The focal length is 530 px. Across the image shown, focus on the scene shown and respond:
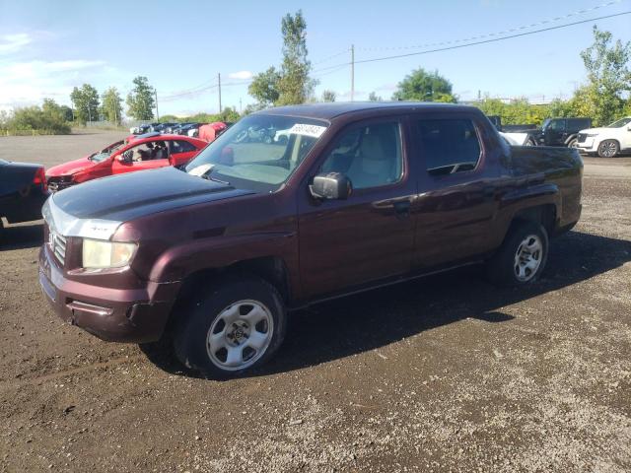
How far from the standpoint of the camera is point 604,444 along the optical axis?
9.66 ft

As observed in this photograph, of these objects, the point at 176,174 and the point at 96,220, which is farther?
the point at 176,174

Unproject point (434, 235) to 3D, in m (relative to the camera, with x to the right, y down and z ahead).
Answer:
(1.00, -0.01, 4.47)

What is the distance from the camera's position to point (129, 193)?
367 centimetres

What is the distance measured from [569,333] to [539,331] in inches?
9.3

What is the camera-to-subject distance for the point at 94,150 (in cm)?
3225

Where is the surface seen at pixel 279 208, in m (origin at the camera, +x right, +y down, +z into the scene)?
(-0.25, -0.19, 3.61)

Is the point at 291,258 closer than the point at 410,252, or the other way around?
the point at 291,258

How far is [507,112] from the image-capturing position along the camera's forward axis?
36875mm

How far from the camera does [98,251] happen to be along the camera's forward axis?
3.27m

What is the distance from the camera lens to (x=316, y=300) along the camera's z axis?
13.1ft

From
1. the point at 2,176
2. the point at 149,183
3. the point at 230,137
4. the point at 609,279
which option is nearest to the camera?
the point at 149,183

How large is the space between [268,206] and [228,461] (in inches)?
63.2

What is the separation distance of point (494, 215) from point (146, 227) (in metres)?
3.17

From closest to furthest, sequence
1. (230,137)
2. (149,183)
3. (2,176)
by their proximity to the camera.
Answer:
(149,183) → (230,137) → (2,176)

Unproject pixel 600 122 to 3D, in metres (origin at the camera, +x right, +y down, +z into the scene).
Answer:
(16.04, -6.40, 29.75)

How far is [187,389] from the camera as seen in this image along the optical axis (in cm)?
348

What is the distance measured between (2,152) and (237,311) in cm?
3259

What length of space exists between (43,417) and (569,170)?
17.7ft

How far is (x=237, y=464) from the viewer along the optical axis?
9.06ft

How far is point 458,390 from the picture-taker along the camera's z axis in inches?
138

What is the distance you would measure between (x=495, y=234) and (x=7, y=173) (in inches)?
247
